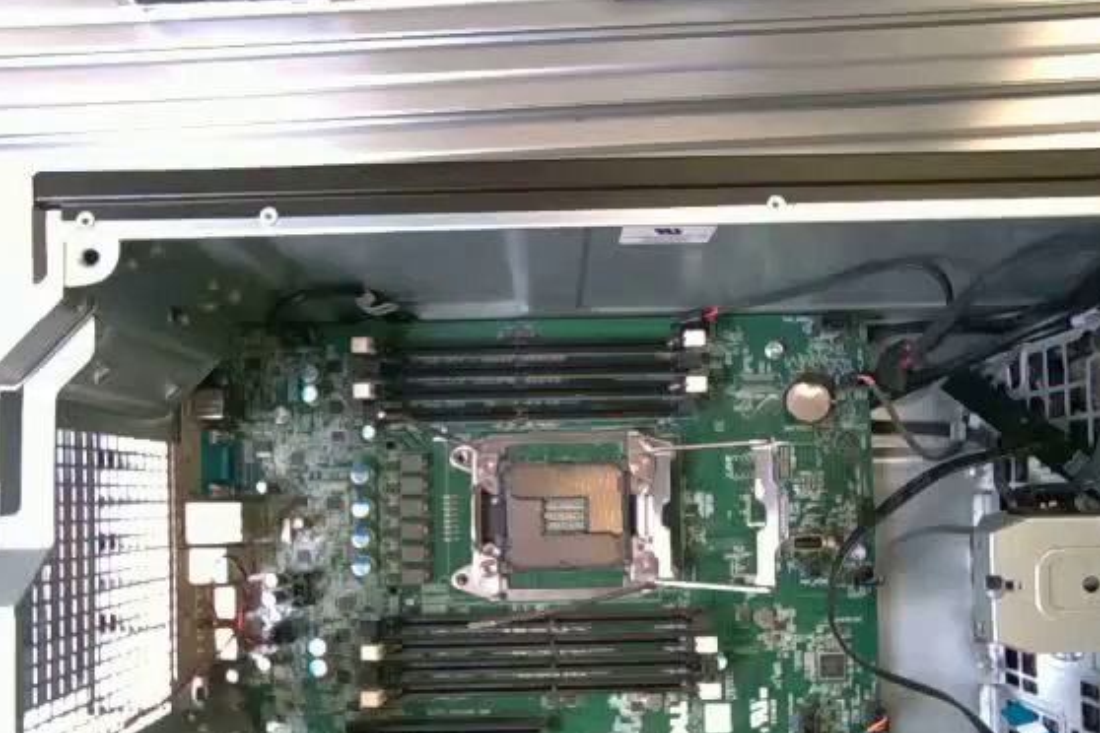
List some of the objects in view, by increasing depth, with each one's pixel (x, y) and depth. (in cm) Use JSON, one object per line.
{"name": "black cable", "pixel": [929, 265], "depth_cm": 26.6}
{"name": "black cable", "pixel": [371, 304], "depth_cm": 33.8}
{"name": "black memory slot", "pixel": [554, 617], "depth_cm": 35.5}
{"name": "black memory slot", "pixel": [545, 655], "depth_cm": 35.5}
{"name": "black memory slot", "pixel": [497, 639], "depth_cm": 35.5}
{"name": "black memory slot", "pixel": [596, 379], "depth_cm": 35.8}
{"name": "black memory slot", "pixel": [456, 391], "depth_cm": 35.9}
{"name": "black memory slot", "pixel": [485, 349], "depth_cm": 35.9}
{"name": "black memory slot", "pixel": [641, 408], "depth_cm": 35.9}
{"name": "black memory slot", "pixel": [454, 361], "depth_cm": 35.9}

